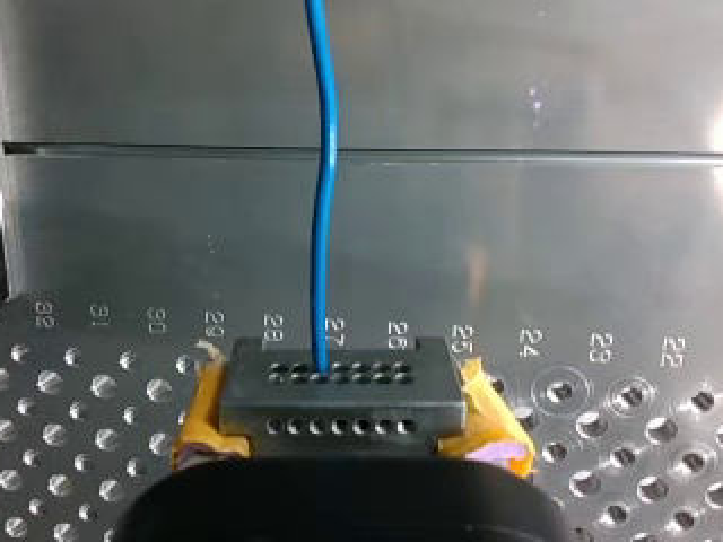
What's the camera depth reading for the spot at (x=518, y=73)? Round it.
19 centimetres
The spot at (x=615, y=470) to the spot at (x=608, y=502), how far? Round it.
1 centimetre
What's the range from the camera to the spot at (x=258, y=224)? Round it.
21 centimetres
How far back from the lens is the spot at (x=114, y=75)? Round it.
21 centimetres
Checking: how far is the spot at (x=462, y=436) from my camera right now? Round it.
11 centimetres
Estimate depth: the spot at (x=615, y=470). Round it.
21 centimetres
